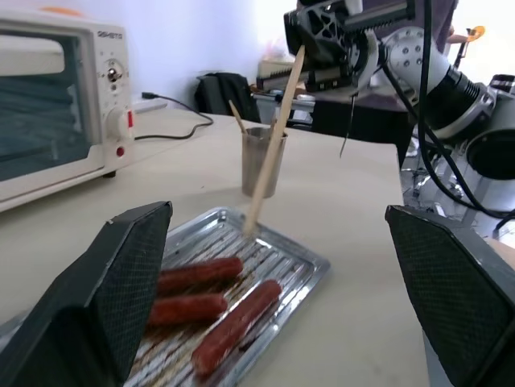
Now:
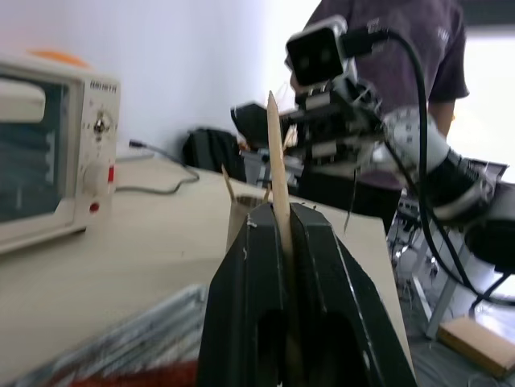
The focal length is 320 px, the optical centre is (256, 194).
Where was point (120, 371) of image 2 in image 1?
[162, 268]
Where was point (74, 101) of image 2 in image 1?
[86, 52]
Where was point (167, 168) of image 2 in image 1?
[181, 115]
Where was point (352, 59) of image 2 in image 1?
out of view
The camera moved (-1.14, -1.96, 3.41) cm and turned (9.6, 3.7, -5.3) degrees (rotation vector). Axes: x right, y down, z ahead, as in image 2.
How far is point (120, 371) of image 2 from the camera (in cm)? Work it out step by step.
Match in image 1: (162, 268)
Lens distortion: small
Without the rotation = (162, 268) rotated by (-9.6, -3.7, 5.3) degrees = (124, 319)
Shift in y = 319 - 371 = -52 px
Pixels from centre = 319 - 194 = 125 px
Depth = (focal length * move down - pixels from centre * move ahead) / shift = (320 * (-1.96) - 125 * 3.41) / (-52) = (-627.2 - 426.25) / (-52) = -1053.45 / (-52) = 20.3 cm
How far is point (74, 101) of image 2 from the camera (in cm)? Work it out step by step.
Match in image 1: (86, 52)
Lens distortion: small
Without the rotation = (86, 52) rotated by (-9.6, -3.7, 5.3) degrees = (81, 93)
Shift in y = 93 - 101 = -8 px, too small to triangulate
Depth by eye ~ 31.8 cm
